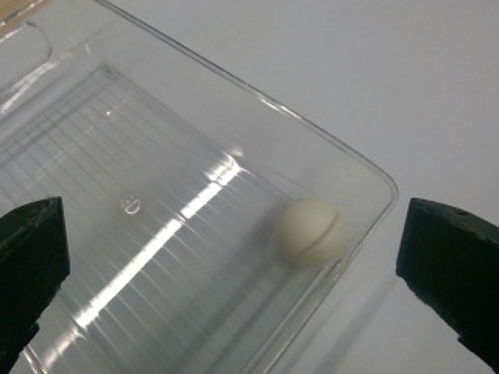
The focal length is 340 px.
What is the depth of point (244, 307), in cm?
20.8
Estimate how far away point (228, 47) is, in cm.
31.1
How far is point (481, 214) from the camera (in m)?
0.223
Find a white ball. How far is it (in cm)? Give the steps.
Position in the image: (311, 226)
Opposite edges: (276, 232), (346, 232)
Span in pixels = 346 - 276 = 70 px
True span ≈ 3.7 cm
Distance from the camera = focal length × true span / span in pixels = 340 × 3.7 / 70 = 18.0 cm
